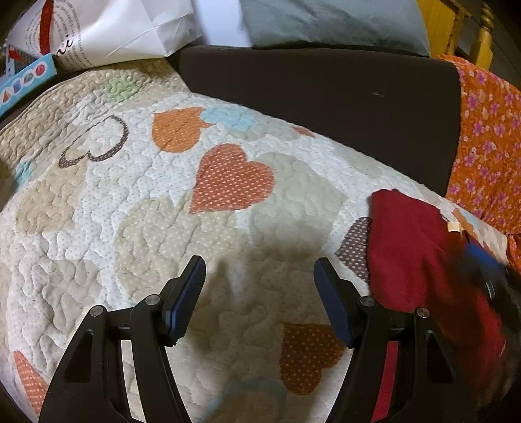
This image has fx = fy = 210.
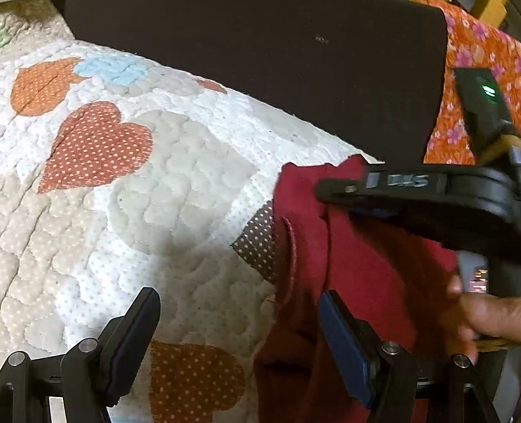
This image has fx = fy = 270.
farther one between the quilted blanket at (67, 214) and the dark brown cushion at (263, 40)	The dark brown cushion
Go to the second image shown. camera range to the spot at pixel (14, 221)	11.6 centimeters
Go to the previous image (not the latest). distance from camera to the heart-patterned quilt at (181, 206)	18.0 centimeters
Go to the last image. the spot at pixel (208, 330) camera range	14.3 centimeters
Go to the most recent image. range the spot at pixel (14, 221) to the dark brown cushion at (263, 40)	32.7 centimeters
